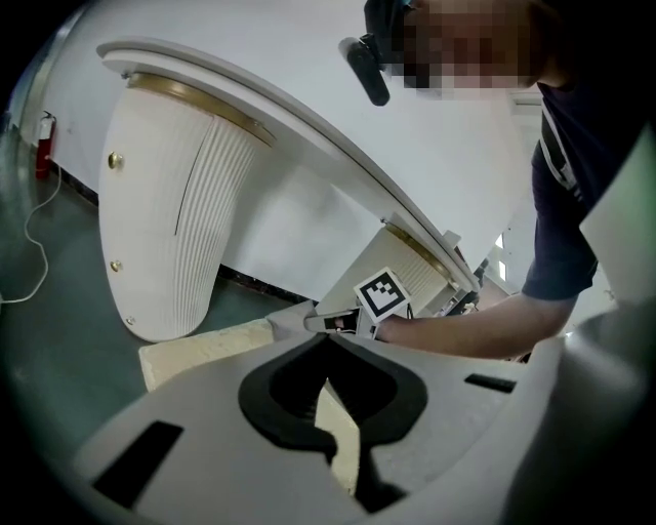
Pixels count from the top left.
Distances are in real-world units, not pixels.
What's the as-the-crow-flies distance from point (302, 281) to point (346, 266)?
0.291 m
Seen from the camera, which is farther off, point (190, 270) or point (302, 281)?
point (302, 281)
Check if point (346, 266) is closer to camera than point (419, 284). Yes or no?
no
